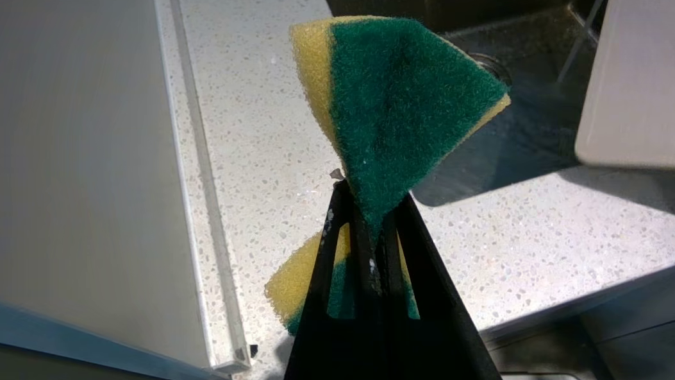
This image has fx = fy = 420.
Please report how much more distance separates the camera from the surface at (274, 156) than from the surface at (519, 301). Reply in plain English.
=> The additional distance from the camera to the surface at (274, 156), beyond the surface at (519, 301), is 7.5 cm.
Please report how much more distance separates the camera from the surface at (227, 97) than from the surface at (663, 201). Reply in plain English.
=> The additional distance from the camera to the surface at (227, 97), beyond the surface at (663, 201), is 7.1 cm.
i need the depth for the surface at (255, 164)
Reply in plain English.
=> Relative to the camera, the surface at (255, 164) sits at a depth of 37.0 cm.
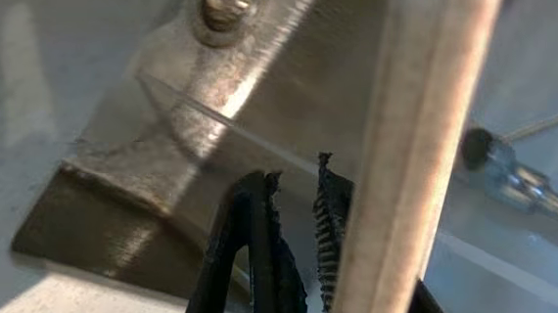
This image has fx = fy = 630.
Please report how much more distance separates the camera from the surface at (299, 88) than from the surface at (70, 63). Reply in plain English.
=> The additional distance from the camera to the surface at (299, 88), beyond the surface at (70, 63), is 45.0 cm.
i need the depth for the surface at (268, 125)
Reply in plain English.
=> Relative to the camera, the surface at (268, 125) sits at a depth of 71.2 cm.
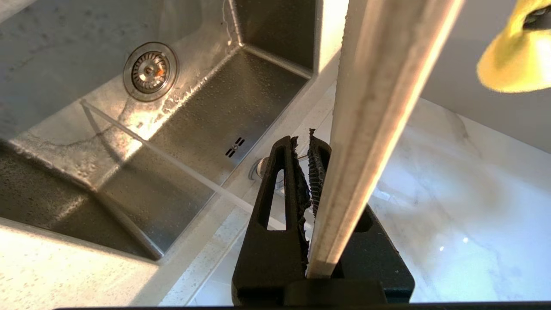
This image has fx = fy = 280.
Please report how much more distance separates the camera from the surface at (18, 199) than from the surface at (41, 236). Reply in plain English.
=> The additional distance from the camera to the surface at (18, 199), beyond the surface at (41, 236), is 16.2 cm.
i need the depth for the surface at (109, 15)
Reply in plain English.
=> Relative to the camera, the surface at (109, 15) sits at a depth of 40.8 cm.
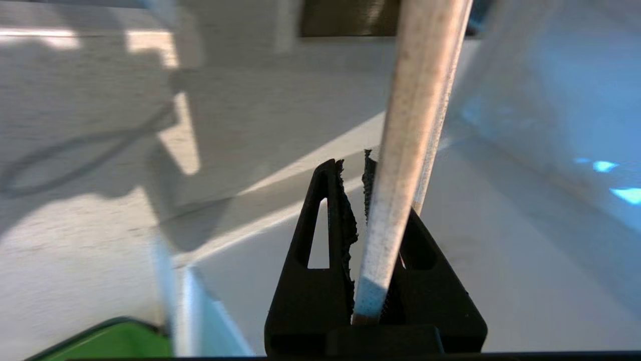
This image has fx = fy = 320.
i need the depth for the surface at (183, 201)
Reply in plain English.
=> Relative to the camera, the surface at (183, 201) sits at a depth of 30.2 cm.
